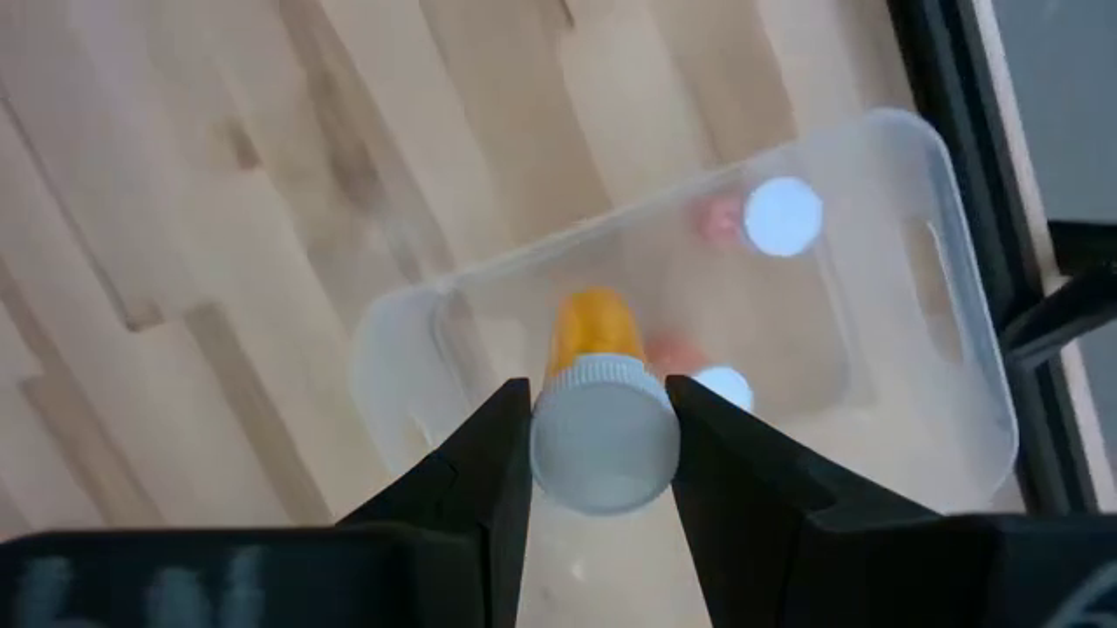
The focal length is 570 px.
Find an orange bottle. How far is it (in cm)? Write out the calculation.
Position in the image: (596, 405)
Opposite edges: (536, 402), (669, 402)
Apparent size = 669 - 536 = 133 px
True size ≈ 2.1 cm
Depth = focal length · true size / apparent size = 570 · 2.1 / 133 = 9.0 cm
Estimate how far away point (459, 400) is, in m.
0.263
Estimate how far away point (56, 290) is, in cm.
24.8
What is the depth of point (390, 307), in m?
0.255
